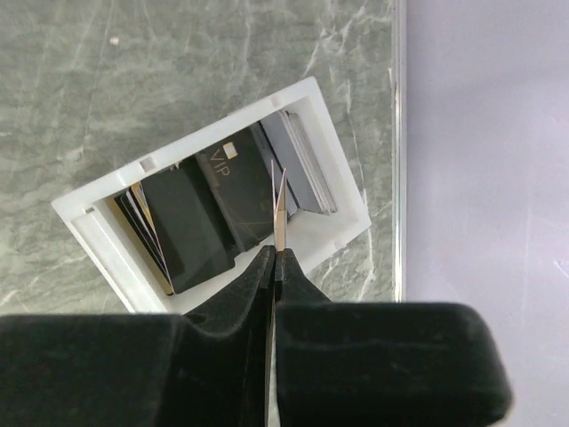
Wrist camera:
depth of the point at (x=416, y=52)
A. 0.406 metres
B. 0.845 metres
A. 0.406 metres
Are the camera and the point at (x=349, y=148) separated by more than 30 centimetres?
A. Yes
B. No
A. Yes
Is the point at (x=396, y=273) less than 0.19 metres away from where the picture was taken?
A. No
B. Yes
A. No
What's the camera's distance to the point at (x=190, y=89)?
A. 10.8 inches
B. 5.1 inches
A. 10.8 inches
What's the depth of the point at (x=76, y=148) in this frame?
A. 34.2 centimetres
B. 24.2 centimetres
B. 24.2 centimetres
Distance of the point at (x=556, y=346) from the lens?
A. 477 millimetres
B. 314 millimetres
B. 314 millimetres
